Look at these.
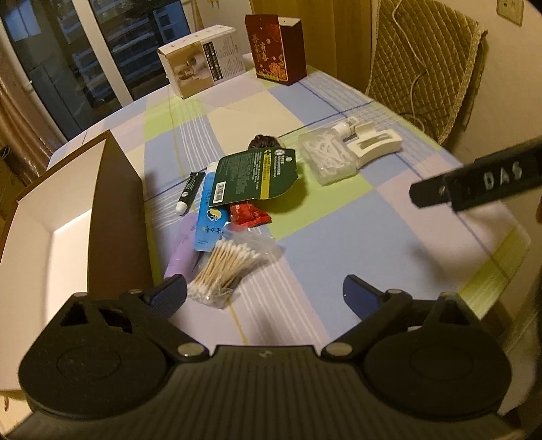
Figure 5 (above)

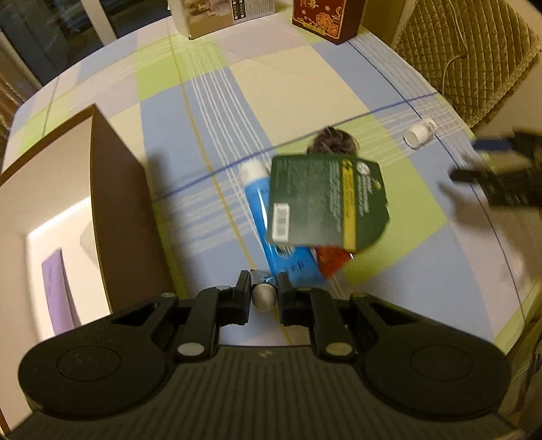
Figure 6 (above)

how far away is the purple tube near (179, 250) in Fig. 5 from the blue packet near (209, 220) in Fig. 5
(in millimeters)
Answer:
~50 millimeters
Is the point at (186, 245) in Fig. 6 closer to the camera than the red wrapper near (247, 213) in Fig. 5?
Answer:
yes
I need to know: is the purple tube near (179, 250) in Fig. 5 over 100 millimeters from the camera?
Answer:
yes
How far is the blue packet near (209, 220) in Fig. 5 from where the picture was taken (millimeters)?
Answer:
~285 millimeters
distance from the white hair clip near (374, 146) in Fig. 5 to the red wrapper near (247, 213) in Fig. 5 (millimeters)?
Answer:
~192 millimeters
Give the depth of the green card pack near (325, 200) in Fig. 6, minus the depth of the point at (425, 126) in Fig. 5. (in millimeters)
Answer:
-500 millimeters
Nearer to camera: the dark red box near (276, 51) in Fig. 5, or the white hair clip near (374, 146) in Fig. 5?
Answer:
the white hair clip
